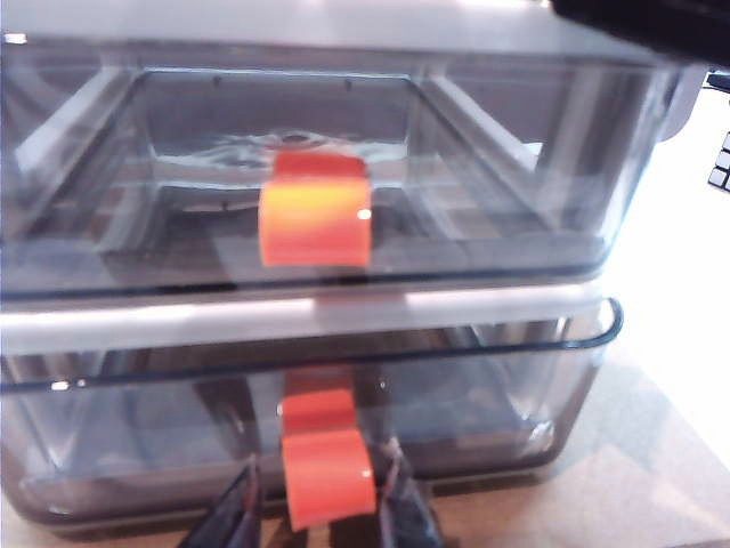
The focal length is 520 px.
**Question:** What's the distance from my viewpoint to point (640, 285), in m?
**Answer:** About 0.404 metres

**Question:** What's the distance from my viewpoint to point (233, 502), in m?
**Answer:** About 0.083 metres

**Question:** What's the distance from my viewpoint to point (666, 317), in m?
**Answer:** About 0.368 metres

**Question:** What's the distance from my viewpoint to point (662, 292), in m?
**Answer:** About 0.396 metres

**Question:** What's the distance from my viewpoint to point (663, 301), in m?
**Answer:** About 0.386 metres

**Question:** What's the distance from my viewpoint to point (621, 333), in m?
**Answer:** About 0.347 metres

